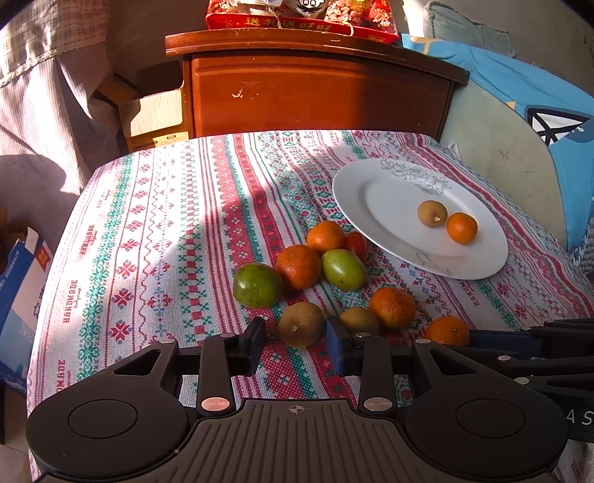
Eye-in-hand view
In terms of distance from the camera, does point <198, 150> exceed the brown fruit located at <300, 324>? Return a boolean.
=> True
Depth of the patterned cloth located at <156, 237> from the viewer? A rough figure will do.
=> About 9 inches.
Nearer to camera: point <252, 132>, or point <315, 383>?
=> Point <315, 383>.
